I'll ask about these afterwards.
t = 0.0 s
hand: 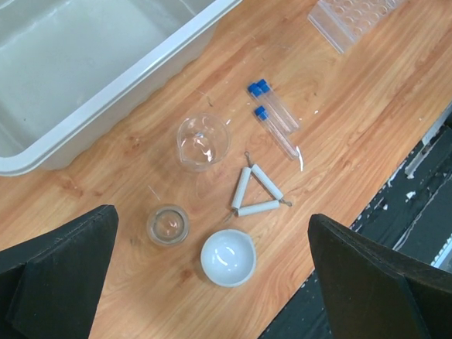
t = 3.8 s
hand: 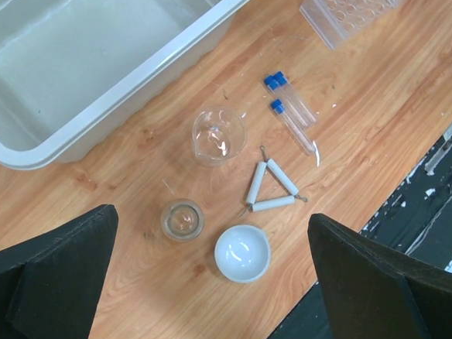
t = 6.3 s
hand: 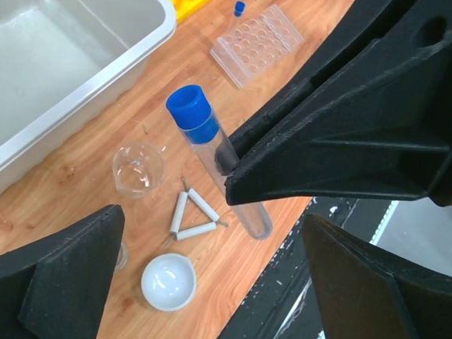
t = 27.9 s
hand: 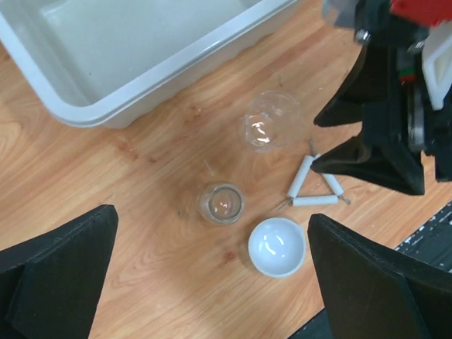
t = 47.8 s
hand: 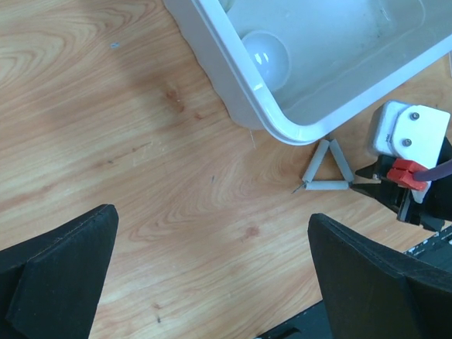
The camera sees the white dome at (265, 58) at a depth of 0.372 m.
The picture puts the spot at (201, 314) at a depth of 0.365 m.
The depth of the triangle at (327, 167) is 0.404 m.
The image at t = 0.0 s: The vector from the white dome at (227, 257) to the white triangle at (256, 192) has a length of 0.090 m.
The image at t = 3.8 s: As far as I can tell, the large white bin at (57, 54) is 0.395 m from the camera.
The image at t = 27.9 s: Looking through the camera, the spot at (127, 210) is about 0.372 m away.
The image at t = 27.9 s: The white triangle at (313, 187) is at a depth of 0.403 m.
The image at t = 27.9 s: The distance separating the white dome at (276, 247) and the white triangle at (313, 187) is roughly 0.086 m.
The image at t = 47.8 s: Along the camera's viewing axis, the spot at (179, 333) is 0.359 m out.
